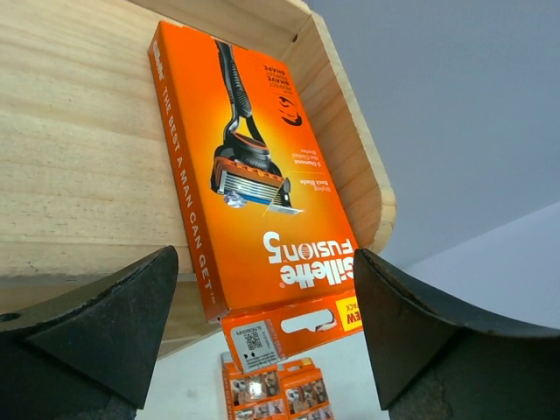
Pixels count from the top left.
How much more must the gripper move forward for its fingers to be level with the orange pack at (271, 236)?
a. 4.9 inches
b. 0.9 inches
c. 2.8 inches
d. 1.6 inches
b. 0.9 inches
